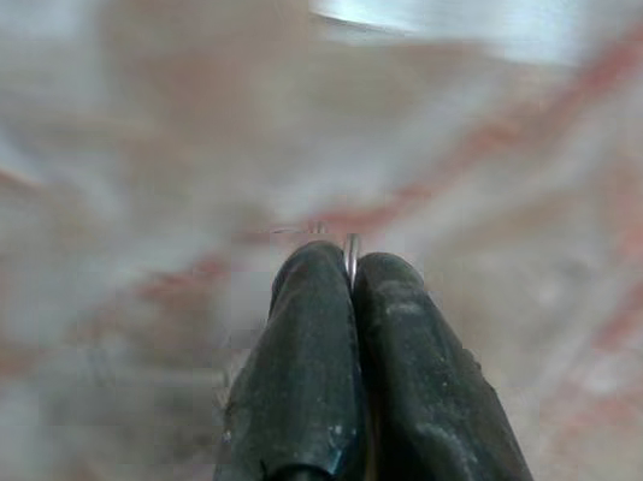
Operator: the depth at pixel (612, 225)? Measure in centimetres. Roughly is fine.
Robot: 26 centimetres
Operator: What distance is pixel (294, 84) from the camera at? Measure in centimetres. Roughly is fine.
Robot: 14 centimetres
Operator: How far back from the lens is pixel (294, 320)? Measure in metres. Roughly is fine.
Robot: 0.07 metres
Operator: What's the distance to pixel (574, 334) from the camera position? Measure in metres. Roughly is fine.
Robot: 0.30 metres
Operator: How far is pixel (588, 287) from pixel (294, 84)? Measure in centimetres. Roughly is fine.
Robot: 22 centimetres
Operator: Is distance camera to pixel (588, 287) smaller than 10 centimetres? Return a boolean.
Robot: false
